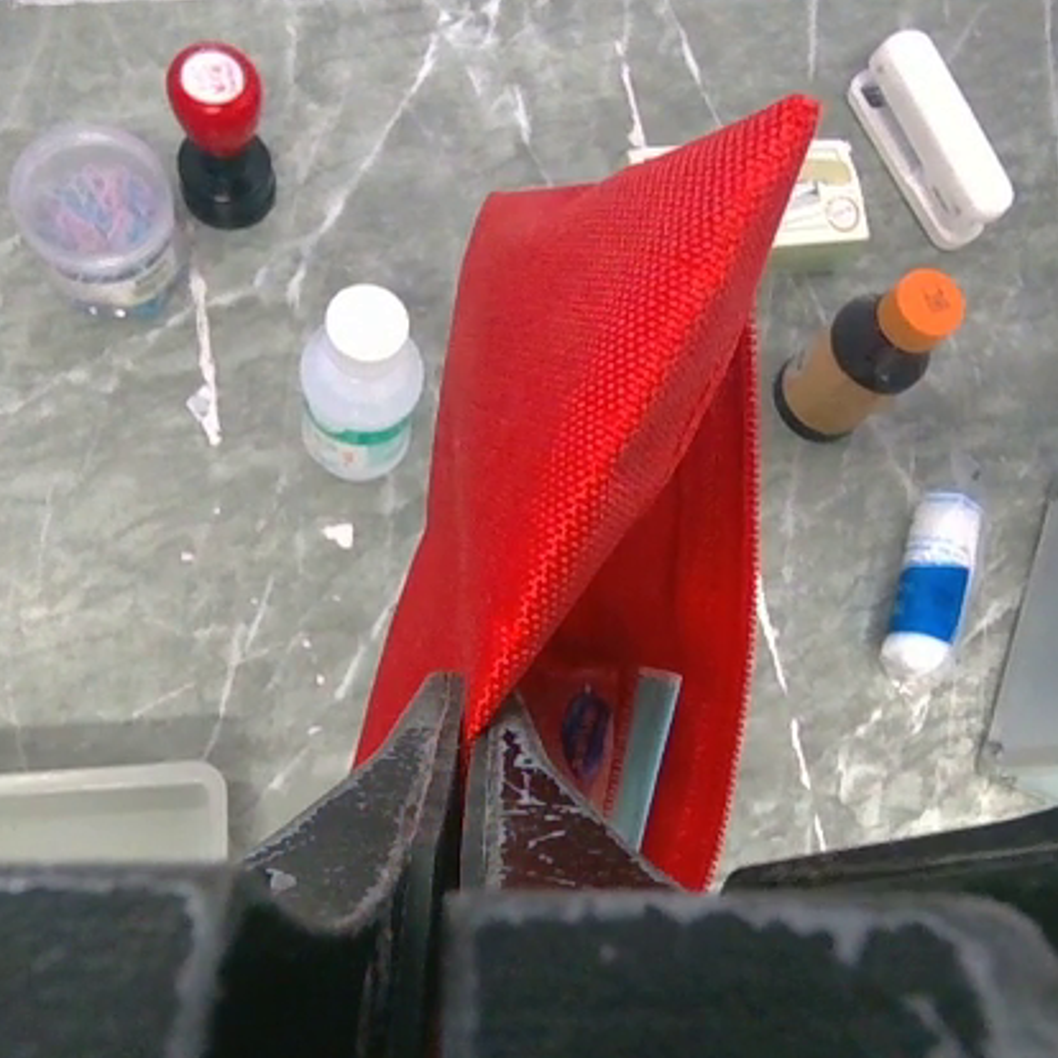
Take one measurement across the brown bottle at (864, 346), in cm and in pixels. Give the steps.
Real size ≈ 4.2 cm
Edges: (835, 318), (906, 388)
Apparent size = sqrt((906 - 835)^2 + (388 - 318)^2) = 100 px
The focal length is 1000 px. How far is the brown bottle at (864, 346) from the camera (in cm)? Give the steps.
Distance from the camera = focal length * real size / apparent size = 1000 * 4.2 / 100 = 42.0 cm
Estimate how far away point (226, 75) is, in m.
0.380
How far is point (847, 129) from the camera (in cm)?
52.3
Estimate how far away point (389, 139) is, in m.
0.472
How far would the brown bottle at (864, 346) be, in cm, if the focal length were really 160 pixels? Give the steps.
Distance from the camera = focal length * real size / apparent size = 160 * 4.2 / 100 = 6.7 cm
